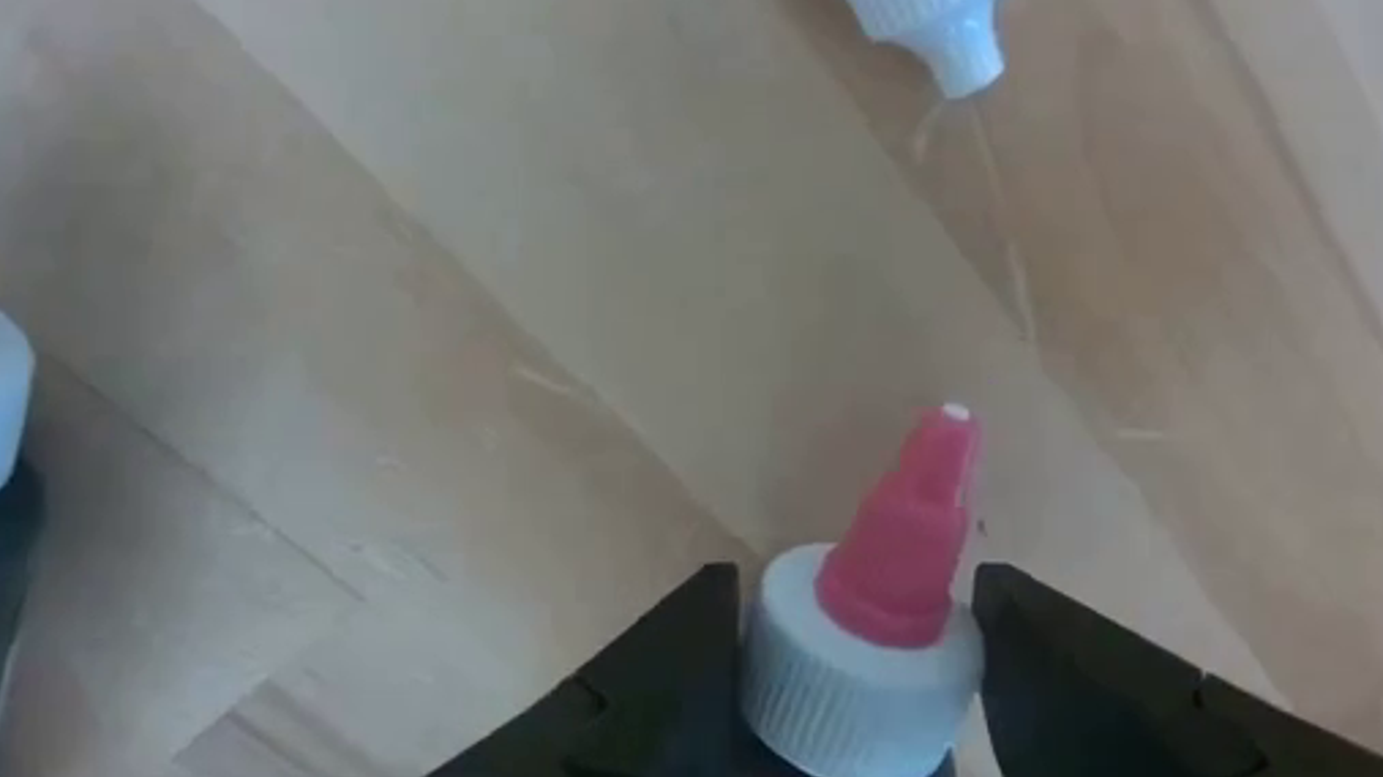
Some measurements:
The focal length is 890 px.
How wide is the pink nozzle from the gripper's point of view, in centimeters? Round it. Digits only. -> 1
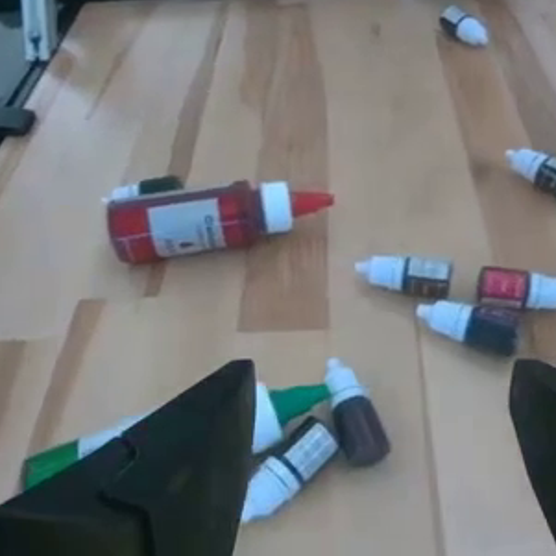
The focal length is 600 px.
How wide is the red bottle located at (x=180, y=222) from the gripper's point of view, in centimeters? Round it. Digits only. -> 3
